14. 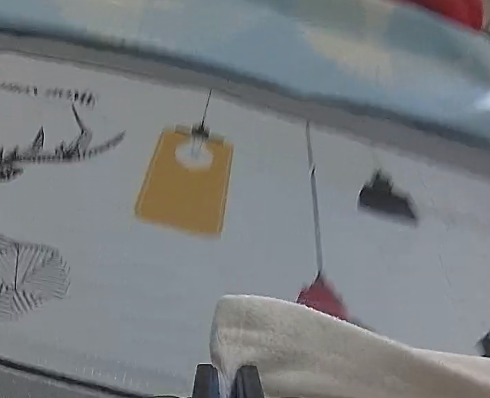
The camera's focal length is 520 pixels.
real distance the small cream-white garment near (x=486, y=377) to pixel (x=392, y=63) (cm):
51.3
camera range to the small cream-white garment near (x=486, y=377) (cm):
17.9
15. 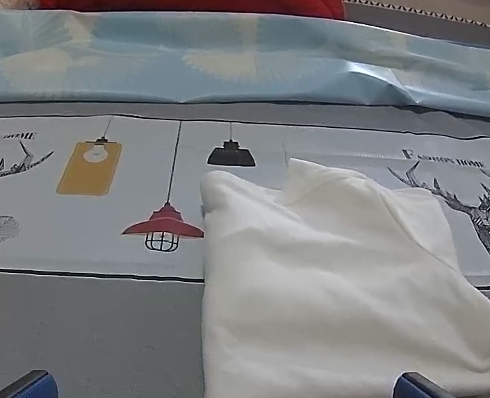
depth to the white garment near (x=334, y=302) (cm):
37.9
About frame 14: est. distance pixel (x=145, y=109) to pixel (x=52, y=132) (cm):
8.9
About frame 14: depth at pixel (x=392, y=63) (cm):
62.3
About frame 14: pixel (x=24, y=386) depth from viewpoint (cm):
22.2
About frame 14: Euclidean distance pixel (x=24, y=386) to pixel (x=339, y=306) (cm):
19.4
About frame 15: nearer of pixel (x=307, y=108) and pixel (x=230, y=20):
pixel (x=307, y=108)
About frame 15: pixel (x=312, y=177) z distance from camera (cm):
52.3
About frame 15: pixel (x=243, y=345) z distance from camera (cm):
35.2
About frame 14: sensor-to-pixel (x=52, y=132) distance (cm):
38.0
